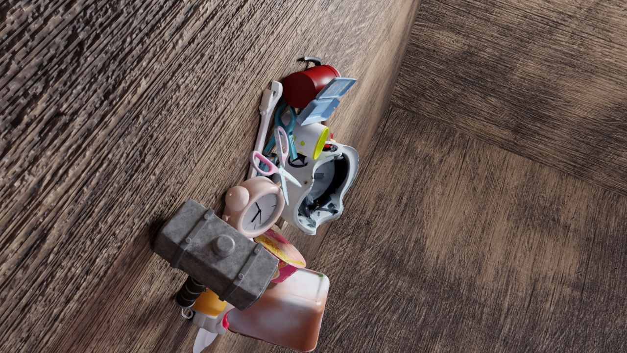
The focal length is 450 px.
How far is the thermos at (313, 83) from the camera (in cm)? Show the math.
Edges: (286, 102), (329, 65)
Real size parallel to the image plane ≈ 13.0 cm
Size in pixels = √((329 - 286)² + (102 - 65)²) = 57 px
Distance = focal length · real size / size in pixels = 450 · 13.0 / 57 = 102.6 cm
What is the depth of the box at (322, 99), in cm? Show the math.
Edges: (347, 77), (306, 125)
Real size parallel to the image plane ≈ 14.0 cm
Size in pixels = √((347 - 306)² + (125 - 77)²) = 63 px
Distance = focal length · real size / size in pixels = 450 · 14.0 / 63 = 100.0 cm
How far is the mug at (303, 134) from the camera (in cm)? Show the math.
Edges: (281, 117), (328, 140)
Real size parallel to the image plane ≈ 12.3 cm
Size in pixels = √((328 - 281)² + (140 - 117)²) = 52 px
Distance = focal length · real size / size in pixels = 450 · 12.3 / 52 = 106.4 cm
